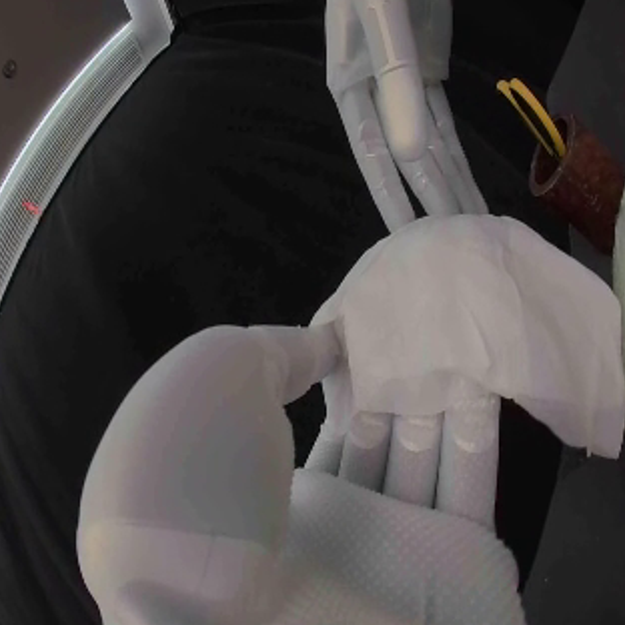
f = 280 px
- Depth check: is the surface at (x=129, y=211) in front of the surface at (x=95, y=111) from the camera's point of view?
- yes
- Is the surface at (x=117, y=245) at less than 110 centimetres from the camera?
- yes
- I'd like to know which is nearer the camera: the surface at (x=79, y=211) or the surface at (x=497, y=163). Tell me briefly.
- The surface at (x=497, y=163).
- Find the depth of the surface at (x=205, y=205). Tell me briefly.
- 69.7 centimetres.
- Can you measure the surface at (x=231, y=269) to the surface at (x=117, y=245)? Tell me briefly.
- They're about 40.9 centimetres apart.
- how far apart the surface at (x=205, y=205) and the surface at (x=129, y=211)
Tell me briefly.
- ~28.3 centimetres
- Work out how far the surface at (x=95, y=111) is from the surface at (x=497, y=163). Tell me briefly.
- I get 153.6 centimetres.
